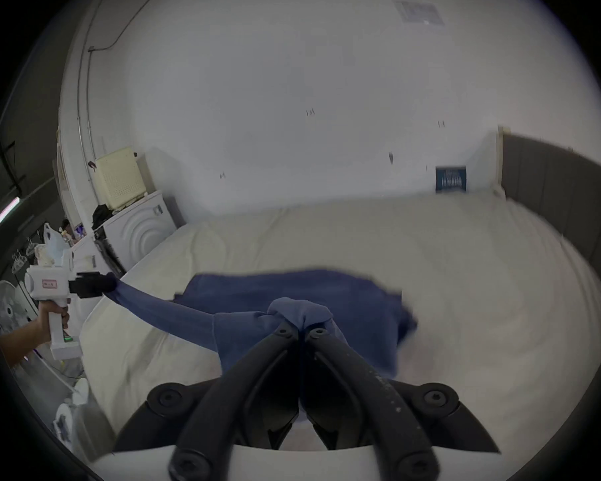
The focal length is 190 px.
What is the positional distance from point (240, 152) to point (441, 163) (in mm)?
1069

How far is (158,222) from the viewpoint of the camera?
1175mm

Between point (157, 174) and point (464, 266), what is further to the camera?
point (157, 174)

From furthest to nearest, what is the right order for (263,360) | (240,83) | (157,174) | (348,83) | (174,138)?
(157,174)
(174,138)
(240,83)
(348,83)
(263,360)

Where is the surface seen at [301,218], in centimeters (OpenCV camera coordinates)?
(0.3, -9.0, 78.0)

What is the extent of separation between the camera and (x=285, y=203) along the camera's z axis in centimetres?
106.8

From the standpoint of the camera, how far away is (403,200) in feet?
2.338

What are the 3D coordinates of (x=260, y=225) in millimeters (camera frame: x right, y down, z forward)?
(-182, -68, 834)

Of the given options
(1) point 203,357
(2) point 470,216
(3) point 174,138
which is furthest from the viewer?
(3) point 174,138

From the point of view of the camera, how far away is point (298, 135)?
842mm

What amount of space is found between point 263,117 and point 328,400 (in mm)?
1068

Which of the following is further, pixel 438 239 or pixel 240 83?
pixel 240 83

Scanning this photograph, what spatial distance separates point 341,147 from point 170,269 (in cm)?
94.2

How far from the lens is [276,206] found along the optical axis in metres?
1.100

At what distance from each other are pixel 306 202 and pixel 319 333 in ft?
3.188

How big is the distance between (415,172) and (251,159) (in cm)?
87.0

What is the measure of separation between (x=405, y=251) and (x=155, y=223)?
60.78 inches

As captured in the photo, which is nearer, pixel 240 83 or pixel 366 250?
pixel 366 250

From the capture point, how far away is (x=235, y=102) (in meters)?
0.822

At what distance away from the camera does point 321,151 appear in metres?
0.853

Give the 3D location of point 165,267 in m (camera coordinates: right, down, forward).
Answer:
(-0.599, 0.121, 0.697)

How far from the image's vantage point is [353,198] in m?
0.929

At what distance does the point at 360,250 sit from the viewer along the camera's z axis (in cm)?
49.1
